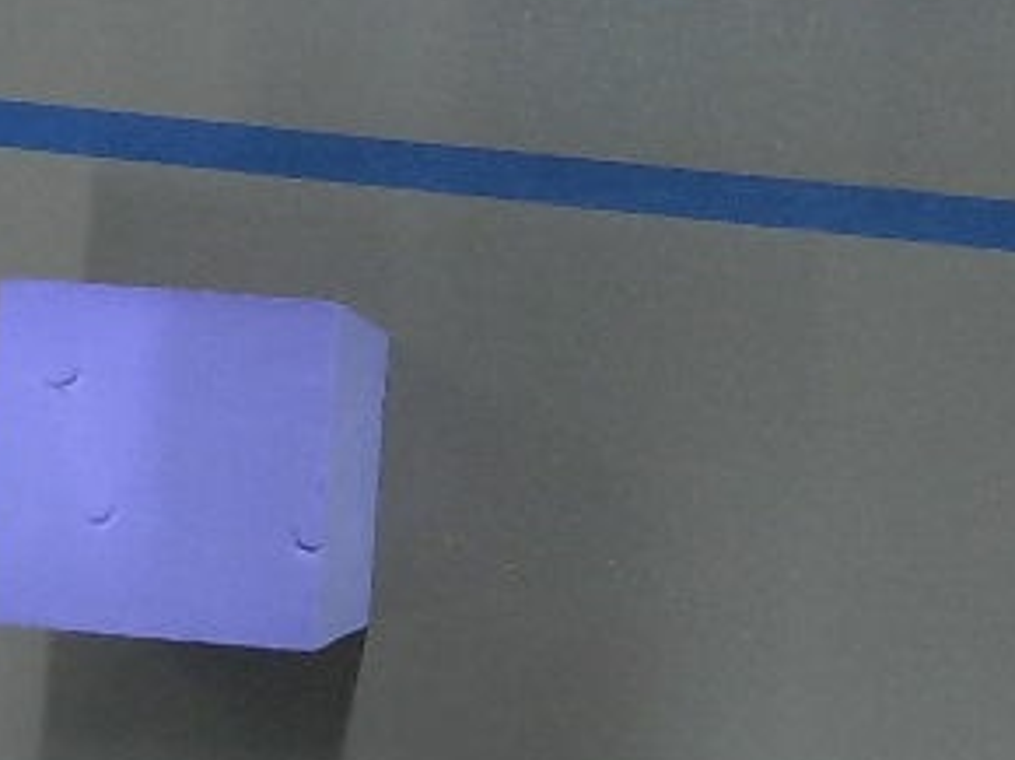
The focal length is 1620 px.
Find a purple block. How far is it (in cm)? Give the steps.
Position in the image: (176, 474)
Edges: (166, 635), (195, 293)
Span in the image = √((195 - 166)² + (635 - 293)²) = 343 px
Real span ≈ 5.9 cm
Distance from the camera = focal length · real span / span in the image = 1620 · 5.9 / 343 = 27.9 cm
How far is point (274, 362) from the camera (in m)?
0.278
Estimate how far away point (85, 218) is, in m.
0.345
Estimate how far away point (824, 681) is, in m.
0.329
